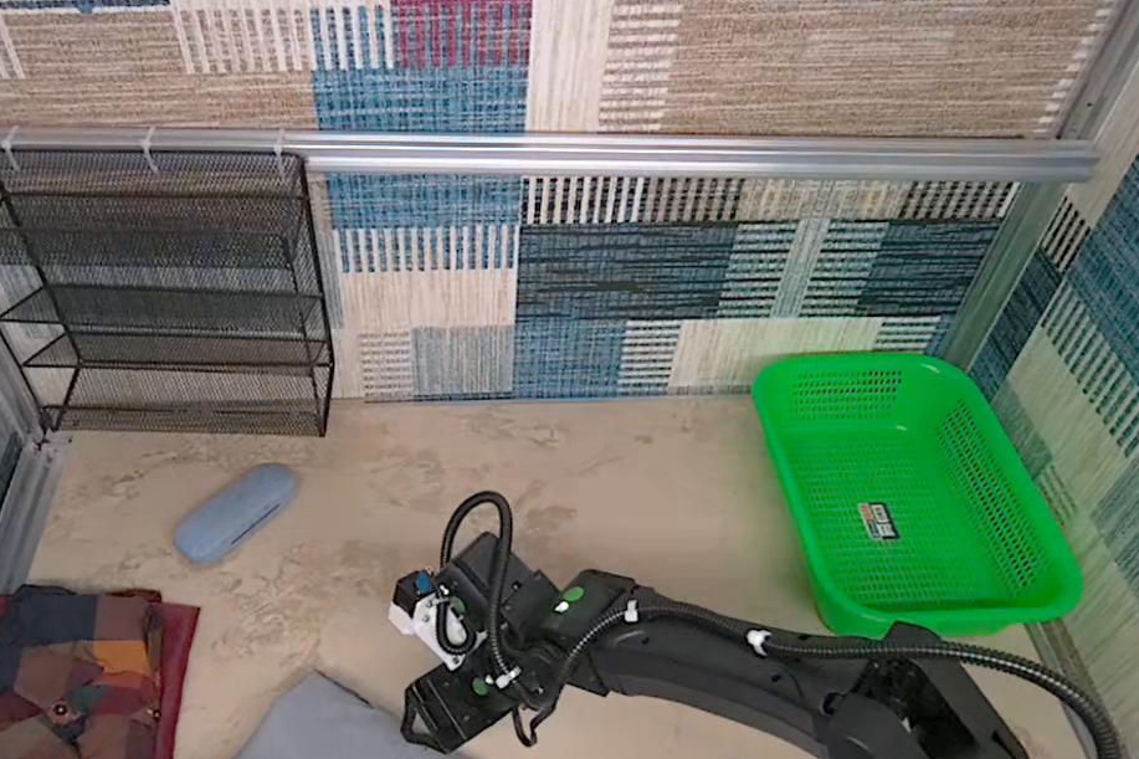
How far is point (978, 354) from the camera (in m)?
1.189
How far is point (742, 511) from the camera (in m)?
1.130
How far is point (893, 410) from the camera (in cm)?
119.0
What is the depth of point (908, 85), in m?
0.951
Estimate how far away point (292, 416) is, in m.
1.048
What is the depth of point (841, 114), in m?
0.976
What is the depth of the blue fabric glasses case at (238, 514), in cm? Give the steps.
Actual size: about 17.6 cm
Edges: (182, 561), (293, 468)
Size in pixels = sqrt((293 - 182)^2 + (561 - 468)^2) = 145 px
Focal length: about 940 px
Distance = focal length * actual size / size in pixels = 940 * 17.6 / 145 = 114.1 cm
